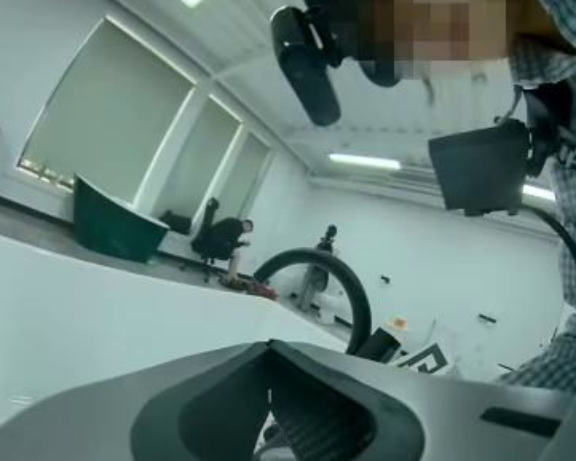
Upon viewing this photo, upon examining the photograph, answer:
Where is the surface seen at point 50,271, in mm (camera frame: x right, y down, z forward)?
(-659, 125, 484)

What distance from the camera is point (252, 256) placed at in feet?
16.000

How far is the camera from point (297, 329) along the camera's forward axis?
122.2 centimetres

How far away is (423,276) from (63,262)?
451.0 cm

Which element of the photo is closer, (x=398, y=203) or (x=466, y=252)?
(x=466, y=252)

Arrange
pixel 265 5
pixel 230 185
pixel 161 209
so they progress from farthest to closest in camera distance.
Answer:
pixel 230 185, pixel 161 209, pixel 265 5

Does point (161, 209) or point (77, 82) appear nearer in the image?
point (77, 82)

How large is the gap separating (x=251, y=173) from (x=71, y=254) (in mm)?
3260

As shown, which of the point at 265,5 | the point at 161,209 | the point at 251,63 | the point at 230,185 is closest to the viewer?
the point at 265,5

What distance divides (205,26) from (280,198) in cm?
338.9

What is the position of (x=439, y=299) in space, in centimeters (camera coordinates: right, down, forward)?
(250.1, 113.0, 361.5)

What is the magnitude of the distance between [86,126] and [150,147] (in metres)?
0.947

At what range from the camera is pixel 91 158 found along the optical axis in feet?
8.217

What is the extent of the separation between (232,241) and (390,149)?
2.931 meters

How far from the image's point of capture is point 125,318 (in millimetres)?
689

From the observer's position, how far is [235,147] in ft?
13.165

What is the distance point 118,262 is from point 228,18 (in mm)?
3159

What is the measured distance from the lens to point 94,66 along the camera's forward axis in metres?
2.134

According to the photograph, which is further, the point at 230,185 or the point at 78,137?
the point at 230,185

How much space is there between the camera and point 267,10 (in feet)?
6.531

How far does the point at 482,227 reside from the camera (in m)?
3.499

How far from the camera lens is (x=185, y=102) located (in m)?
3.230

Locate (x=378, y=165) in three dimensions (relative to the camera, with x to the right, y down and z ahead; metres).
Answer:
(1.439, -1.015, 3.623)
